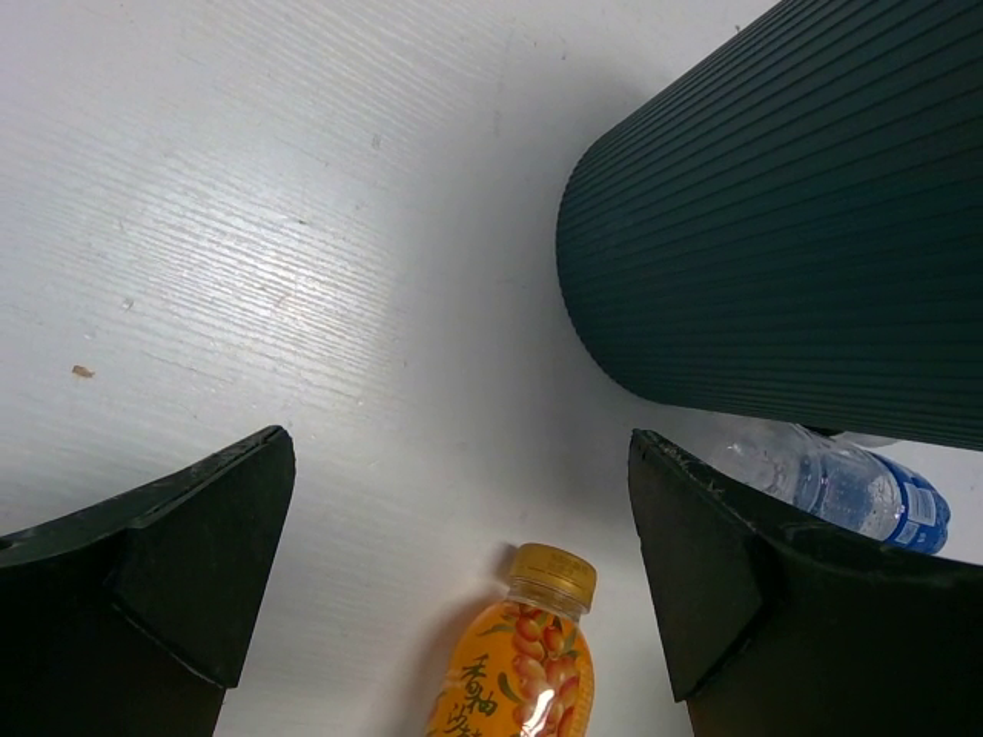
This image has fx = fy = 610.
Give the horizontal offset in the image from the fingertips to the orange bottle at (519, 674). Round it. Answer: Right 0.02 m.
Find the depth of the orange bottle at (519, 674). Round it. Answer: About 0.24 m.
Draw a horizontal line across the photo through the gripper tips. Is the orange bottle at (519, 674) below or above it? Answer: Below.
